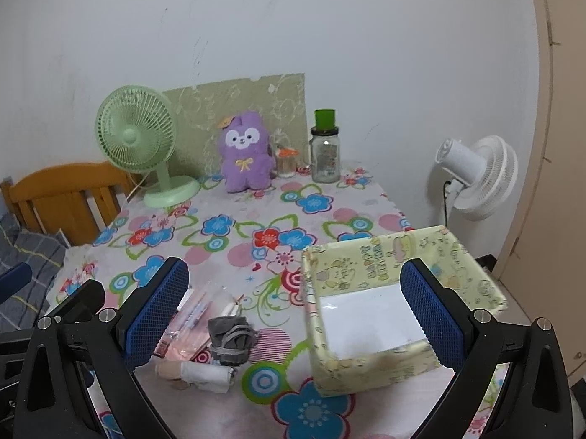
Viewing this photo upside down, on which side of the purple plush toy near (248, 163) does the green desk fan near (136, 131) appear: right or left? Right
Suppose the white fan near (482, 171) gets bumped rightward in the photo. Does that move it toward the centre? No
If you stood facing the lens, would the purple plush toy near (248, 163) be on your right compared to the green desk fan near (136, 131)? No
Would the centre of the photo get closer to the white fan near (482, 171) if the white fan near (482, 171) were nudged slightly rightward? No
